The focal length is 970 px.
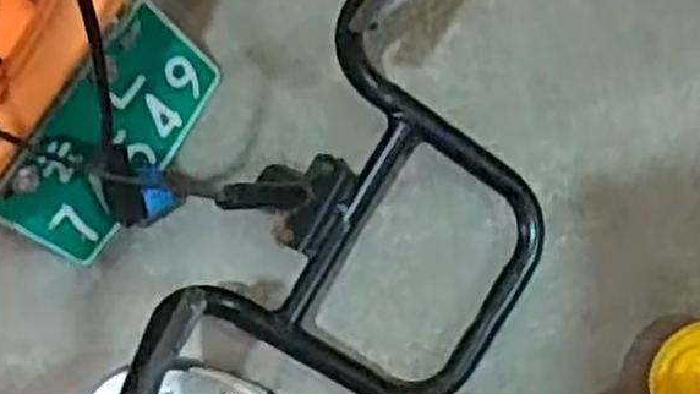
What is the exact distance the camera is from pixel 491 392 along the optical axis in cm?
62.0

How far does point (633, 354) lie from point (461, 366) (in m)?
0.111

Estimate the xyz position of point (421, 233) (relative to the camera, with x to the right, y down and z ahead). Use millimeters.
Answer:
(48, 25, 646)

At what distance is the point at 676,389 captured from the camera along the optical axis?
609 millimetres

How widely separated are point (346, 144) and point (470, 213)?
94 mm

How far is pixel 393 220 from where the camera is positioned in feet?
2.127

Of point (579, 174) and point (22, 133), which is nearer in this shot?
point (22, 133)

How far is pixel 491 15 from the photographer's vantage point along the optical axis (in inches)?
26.35

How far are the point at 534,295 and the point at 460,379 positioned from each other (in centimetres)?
7.4

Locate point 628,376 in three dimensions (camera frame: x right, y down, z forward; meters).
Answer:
(0.180, 0.116, 0.618)

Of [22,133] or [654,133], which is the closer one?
[22,133]

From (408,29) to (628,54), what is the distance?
0.489 ft

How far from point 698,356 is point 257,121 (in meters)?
0.326

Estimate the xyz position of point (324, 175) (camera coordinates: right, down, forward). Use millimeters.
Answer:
(-15, -13, 608)

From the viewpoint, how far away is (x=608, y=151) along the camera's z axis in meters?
0.651

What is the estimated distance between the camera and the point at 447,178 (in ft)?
2.132

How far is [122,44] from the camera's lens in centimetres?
60.5

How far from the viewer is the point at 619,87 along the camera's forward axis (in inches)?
25.94

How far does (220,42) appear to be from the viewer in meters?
0.670

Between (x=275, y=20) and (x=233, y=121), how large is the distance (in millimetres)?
75
